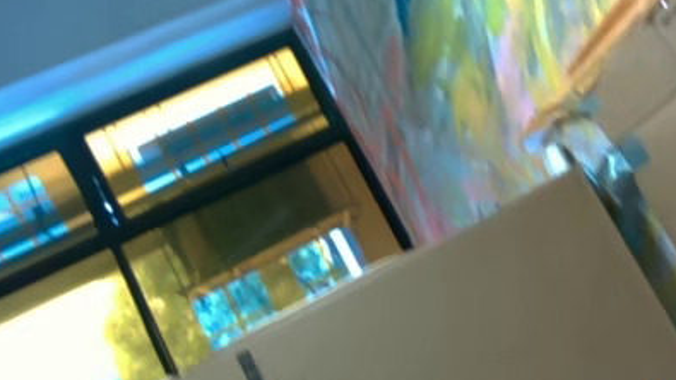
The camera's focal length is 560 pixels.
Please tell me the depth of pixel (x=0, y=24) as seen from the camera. approx. 2.461 meters
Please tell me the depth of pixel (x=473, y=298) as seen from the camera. approx. 0.781 meters
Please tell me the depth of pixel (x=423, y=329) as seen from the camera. approx. 0.775 meters
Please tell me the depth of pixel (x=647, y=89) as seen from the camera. approx. 0.719 meters
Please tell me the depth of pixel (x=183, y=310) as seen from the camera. approx. 2.648 meters
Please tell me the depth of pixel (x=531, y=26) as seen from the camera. approx. 0.913 meters
